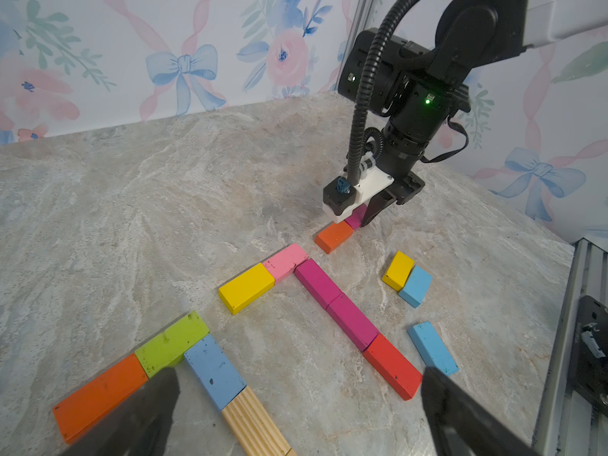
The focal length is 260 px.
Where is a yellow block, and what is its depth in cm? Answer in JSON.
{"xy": [254, 282], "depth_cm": 30.5}
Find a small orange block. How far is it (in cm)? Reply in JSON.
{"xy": [337, 231], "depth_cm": 39.1}
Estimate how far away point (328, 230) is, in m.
0.387
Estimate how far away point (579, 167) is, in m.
0.527
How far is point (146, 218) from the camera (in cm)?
34.7
